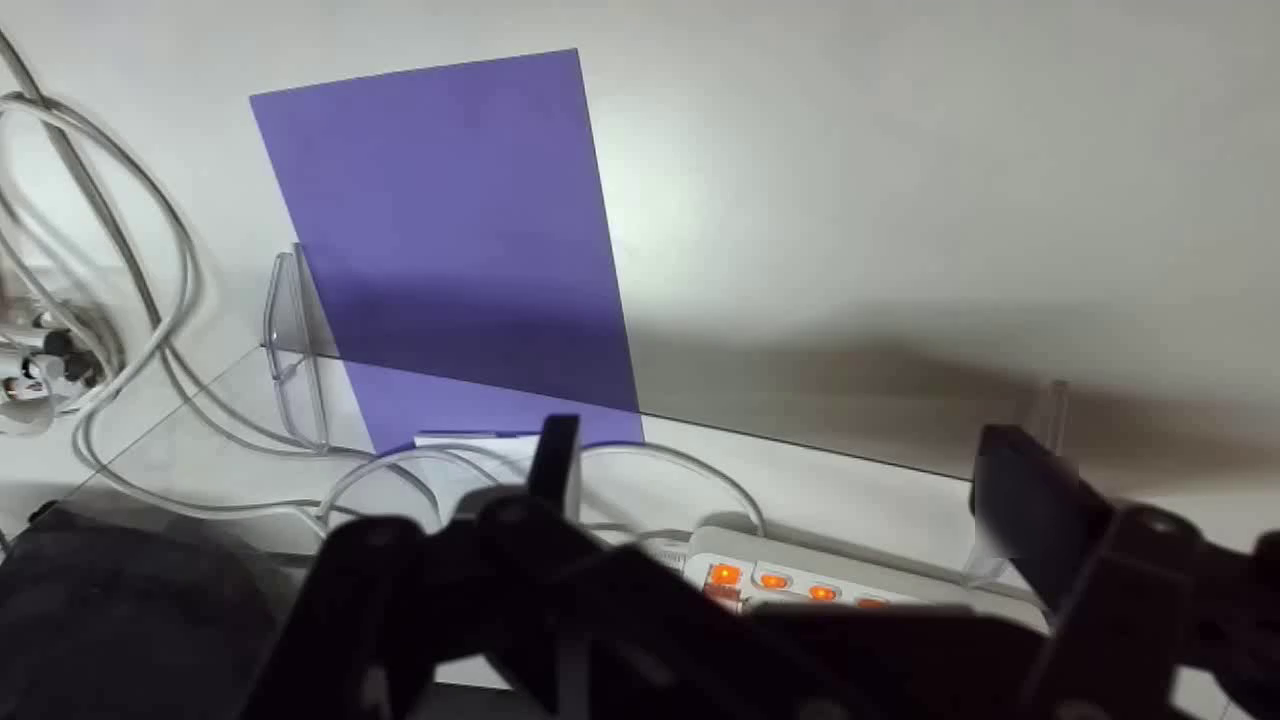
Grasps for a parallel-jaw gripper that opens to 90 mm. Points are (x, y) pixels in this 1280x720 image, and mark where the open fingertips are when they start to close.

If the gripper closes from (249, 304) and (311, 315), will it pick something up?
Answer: Yes

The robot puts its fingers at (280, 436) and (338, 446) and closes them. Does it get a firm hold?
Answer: No

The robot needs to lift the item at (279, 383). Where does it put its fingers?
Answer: [[255, 346], [317, 353]]

